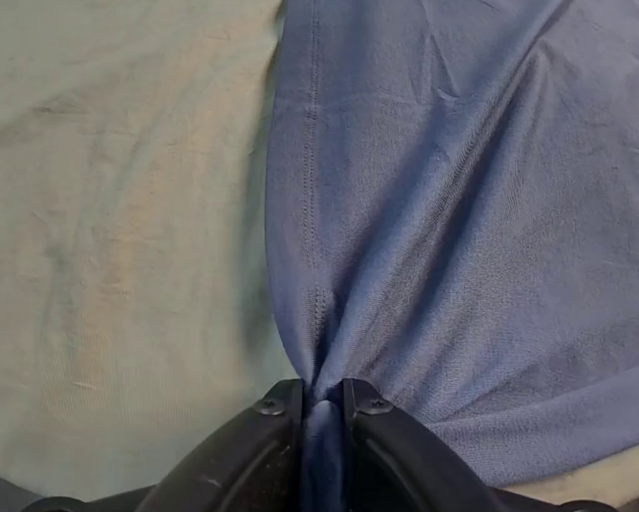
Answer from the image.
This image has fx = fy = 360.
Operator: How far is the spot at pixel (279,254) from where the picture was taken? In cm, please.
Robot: 14.4 cm
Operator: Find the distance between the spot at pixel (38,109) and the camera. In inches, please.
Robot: 6.5 in
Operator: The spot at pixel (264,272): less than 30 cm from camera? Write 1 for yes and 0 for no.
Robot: 1
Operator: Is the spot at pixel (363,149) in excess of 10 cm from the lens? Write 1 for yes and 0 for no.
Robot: 1
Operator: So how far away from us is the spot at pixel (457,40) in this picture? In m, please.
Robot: 0.186 m
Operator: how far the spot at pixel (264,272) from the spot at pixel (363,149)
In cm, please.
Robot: 7.3 cm
